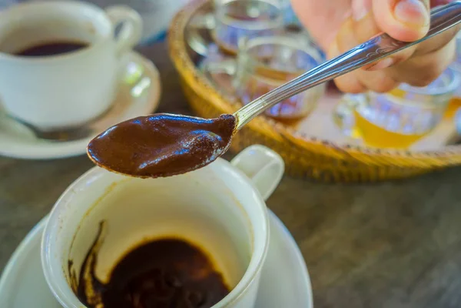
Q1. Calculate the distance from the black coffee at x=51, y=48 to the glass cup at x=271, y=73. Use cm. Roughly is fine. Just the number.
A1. 14

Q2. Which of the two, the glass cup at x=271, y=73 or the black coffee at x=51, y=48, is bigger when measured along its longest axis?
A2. glass cup

